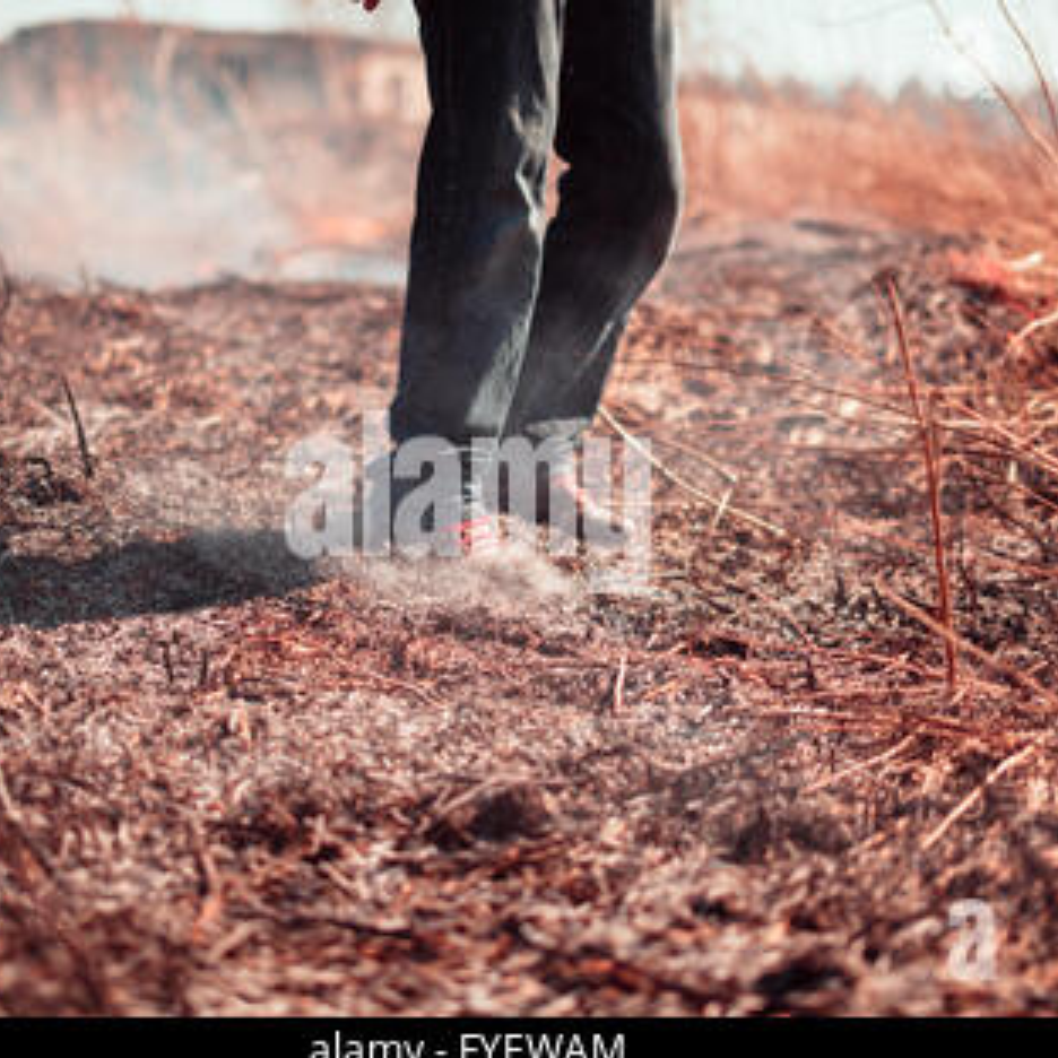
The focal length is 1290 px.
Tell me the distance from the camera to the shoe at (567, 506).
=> 149.4 cm.
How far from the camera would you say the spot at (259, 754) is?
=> 99.1 cm.
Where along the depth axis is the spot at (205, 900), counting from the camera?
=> 85.4 cm.
